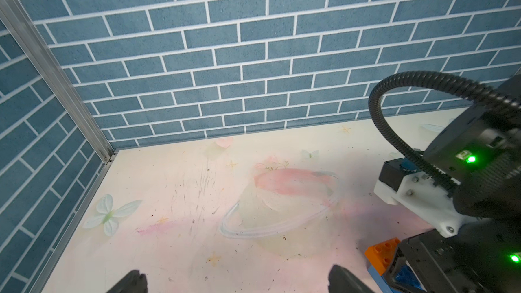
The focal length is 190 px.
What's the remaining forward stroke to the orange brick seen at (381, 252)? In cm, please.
Roughly 12.3cm ahead of the tips.
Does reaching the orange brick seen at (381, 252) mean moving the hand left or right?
Right, I think.
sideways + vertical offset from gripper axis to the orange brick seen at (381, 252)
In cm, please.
It's 19.9cm right and 13.7cm down.
